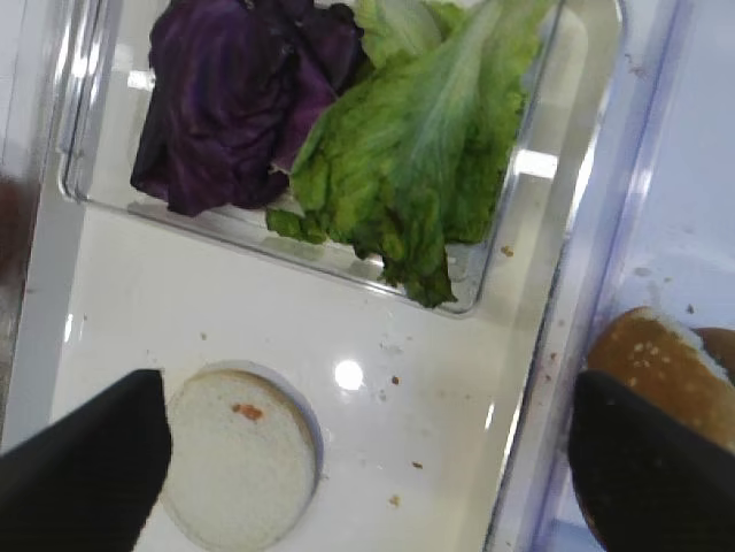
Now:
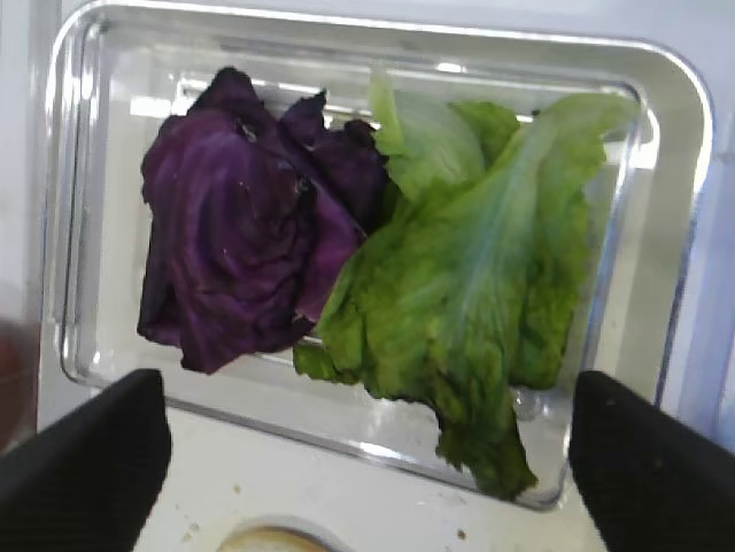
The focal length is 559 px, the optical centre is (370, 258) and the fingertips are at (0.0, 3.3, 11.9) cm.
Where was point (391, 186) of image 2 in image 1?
[364, 64]
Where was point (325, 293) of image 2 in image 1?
[299, 147]
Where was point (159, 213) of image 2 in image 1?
[162, 72]
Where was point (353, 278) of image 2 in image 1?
[323, 131]
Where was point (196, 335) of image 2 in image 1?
[183, 185]
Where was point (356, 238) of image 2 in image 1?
[329, 99]
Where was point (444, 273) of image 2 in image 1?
[399, 121]
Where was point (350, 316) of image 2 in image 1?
[318, 166]
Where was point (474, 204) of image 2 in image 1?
[430, 65]
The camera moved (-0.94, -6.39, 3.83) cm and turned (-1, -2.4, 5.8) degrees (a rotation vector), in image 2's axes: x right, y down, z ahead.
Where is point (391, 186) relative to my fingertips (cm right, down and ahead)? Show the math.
Same point in image 1: (364, 64)
Lens distortion: small
Without the rotation = (364, 64) rotated by (1, 2.4, -5.8) degrees = (367, 54)
Shift in y = 54 − 186 = -132 px
Pixels from centre = 54 − 258 = -204 px
Depth = (focal length × move down − pixels from centre × move ahead) ÷ shift = (559 × (-6.39) − (-204) × 3.83) ÷ (-132) = (-3572.01 − (-781.32)) ÷ (-132) = -2790.69 ÷ (-132) = 21.1 cm
Right of the camera = (x − centre x) × depth ÷ focal length = (391 − 370) × 21.1 ÷ 559 = 0.8 cm
Down from the camera = (y − centre y) × depth ÷ focal length = (186 − 258) × 21.1 ÷ 559 = -2.7 cm
From the fingertips = (right, down, depth) − fingertips = (0.8, -2.7, 21.1) − (0.0, 3.3, 11.9) = (0.8, -6.0, 9.2) cm
Between the fingers? no
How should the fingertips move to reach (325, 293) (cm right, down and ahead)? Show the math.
Same point in image 1: (299, 147)
Lens distortion: small
Without the rotation = (299, 147) rotated by (1, 2.4, -5.8) degrees = (311, 144)
Shift in y = 144 − 293 = -149 px
Pixels from centre = 144 − 258 = -114 px
Depth = (focal length × move down − pixels from centre × move ahead) ÷ shift = (559 × (-6.39) − (-114) × 3.83) ÷ (-149) = (-3572.01 − (-436.62)) ÷ (-149) = -3135.39 ÷ (-149) = 21.0 cm
Right of the camera = (x − centre x) × depth ÷ focal length = (325 − 370) × 21.0 ÷ 559 = -1.7 cm
Down from the camera = (y − centre y) × depth ÷ focal length = (293 − 258) × 21.0 ÷ 559 = 1.3 cm
From the fingertips = (right, down, depth) − fingertips = (-1.7, 1.3, 21.0) − (0.0, 3.3, 11.9) = (-1.7, -2.0, 9.1) cm
Between the fingers? no
